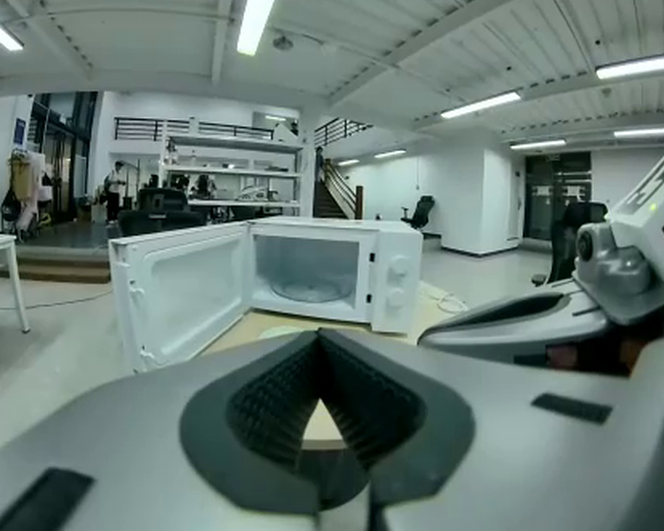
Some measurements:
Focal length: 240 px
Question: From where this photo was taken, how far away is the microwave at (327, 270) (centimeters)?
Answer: roughly 87.9 centimeters

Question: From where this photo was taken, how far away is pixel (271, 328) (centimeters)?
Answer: roughly 60.7 centimeters

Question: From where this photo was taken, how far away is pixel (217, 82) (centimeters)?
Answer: roughly 252.7 centimeters

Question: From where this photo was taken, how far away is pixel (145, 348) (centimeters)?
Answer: roughly 31.9 centimeters

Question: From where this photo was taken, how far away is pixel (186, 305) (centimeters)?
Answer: roughly 42.0 centimeters

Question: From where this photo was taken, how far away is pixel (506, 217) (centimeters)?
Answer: roughly 501.7 centimeters

